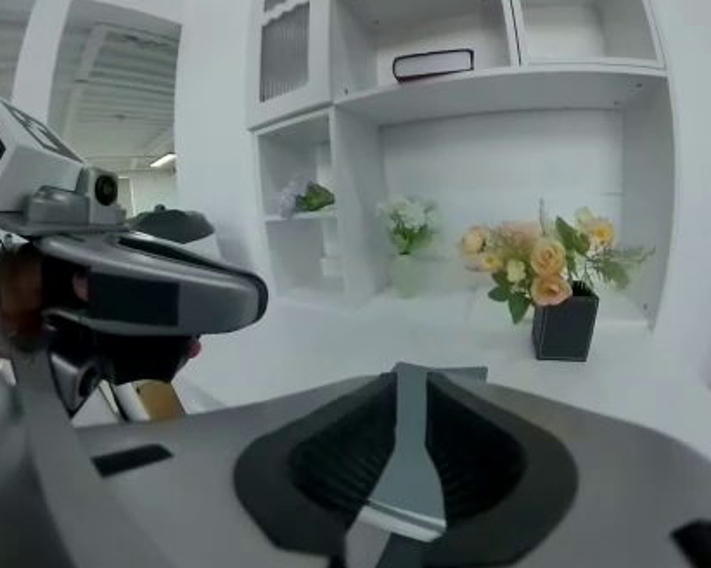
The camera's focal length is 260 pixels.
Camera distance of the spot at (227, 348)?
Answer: 23.2in
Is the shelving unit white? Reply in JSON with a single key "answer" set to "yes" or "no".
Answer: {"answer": "yes"}
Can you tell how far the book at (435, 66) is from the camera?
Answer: 15.0in
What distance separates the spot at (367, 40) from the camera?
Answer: 23.1in
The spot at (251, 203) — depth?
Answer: 45.2in
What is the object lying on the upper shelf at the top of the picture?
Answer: It is a book lying flat with its page edges showing.
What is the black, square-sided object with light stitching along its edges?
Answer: It is a flower pot.
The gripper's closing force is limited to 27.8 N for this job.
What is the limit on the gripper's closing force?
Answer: The closing force is limited to 27.8 N.
